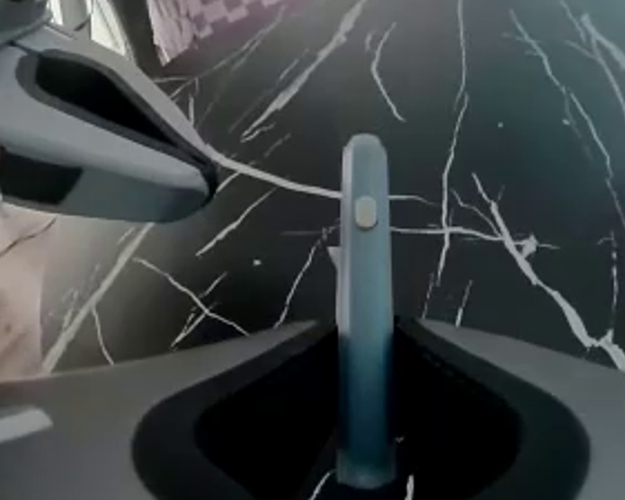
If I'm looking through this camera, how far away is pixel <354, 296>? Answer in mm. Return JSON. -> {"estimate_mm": 109}
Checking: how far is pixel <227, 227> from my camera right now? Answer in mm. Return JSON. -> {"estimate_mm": 224}
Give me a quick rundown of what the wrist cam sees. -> A slim blue object with a small pale button is upright in the frame, between the dark-lined gripper jaws at the bottom. Behind it is a dark marble-look surface with white veins. Another grey and black gripper-like part comes in from the left, and there's some pinkish checkered material at the top left.
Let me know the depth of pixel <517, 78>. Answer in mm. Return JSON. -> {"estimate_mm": 235}
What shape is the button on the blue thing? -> It's a small rounded oblong.
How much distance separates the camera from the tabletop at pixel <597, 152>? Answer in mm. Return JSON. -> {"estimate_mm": 176}
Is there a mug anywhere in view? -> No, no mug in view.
